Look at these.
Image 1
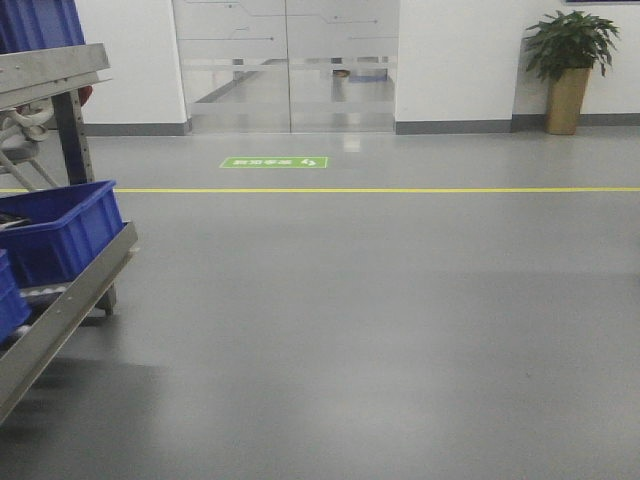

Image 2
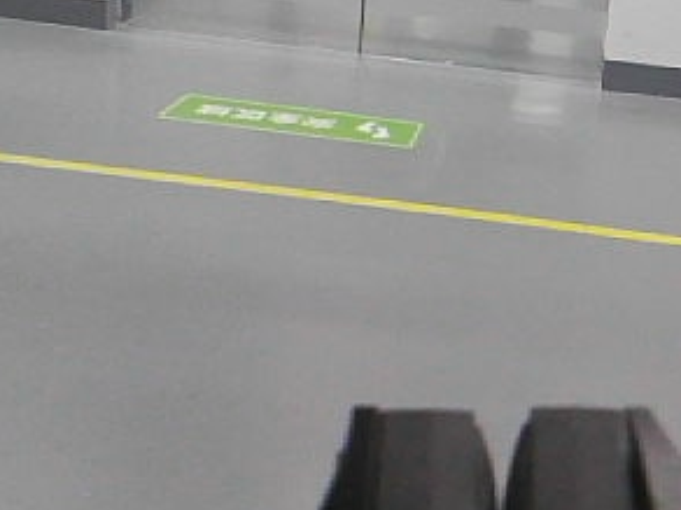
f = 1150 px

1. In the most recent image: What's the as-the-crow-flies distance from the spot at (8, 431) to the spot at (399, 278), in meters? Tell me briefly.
Somewhere around 0.88 metres.
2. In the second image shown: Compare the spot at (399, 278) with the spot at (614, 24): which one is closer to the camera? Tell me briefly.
The spot at (399, 278) is closer.
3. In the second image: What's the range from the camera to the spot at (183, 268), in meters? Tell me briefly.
Roughly 2.47 metres.
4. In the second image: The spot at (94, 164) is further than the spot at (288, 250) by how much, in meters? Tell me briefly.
Around 0.45 metres deeper.
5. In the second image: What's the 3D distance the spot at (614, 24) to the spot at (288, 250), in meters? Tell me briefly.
About 1.97 metres apart.
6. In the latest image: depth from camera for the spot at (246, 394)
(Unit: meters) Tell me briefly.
I'd estimate 2.00 metres.
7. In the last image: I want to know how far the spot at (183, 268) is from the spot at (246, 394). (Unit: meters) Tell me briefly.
0.54 metres or so.
